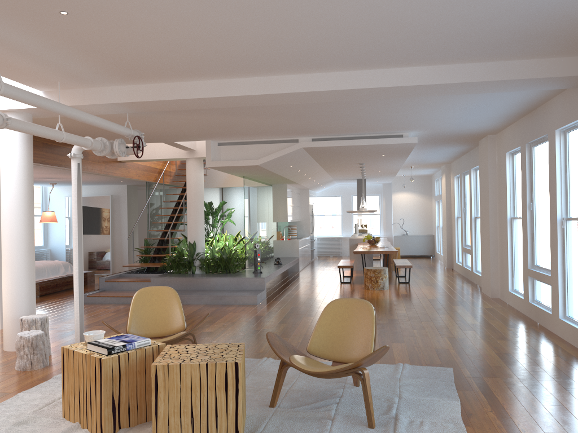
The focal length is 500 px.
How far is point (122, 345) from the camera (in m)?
3.47
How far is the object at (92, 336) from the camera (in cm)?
361.4
